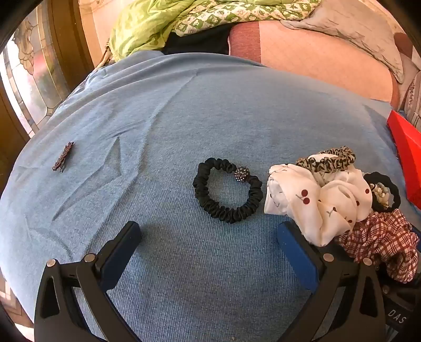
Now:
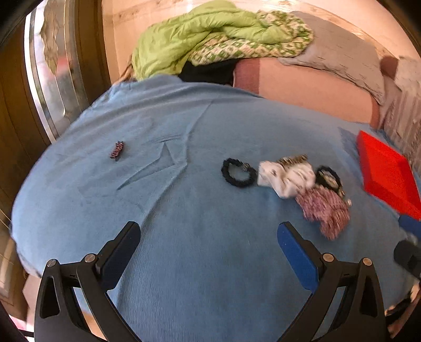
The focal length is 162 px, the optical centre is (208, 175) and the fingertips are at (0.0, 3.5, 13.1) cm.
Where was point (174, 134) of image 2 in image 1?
[133, 122]
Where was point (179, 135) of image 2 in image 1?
[139, 122]
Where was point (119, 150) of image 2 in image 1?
[64, 156]
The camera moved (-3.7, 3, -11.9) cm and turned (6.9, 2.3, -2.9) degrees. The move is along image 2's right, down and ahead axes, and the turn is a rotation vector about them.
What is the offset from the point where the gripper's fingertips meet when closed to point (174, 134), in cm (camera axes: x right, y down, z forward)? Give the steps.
Same point in image 1: (133, 122)
Lens distortion: too large to triangulate
Depth ≈ 31.9 cm
Right of the camera ≈ -7.1 cm
Down from the camera ≈ -8.3 cm
Offset = (right, down, depth) − fingertips = (-7.1, -8.3, 31.9) − (0.0, 3.5, 13.1) = (-7.1, -11.8, 18.8) cm
Between the fingers? no
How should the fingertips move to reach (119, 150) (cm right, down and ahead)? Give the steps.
Same point in image 1: (64, 156)
Lens distortion: too large to triangulate
Depth ≈ 26.9 cm
Right of the camera ≈ -17.0 cm
Down from the camera ≈ -4.8 cm
Offset = (right, down, depth) − fingertips = (-17.0, -4.8, 26.9) − (0.0, 3.5, 13.1) = (-17.0, -8.3, 13.8) cm
Between the fingers? no
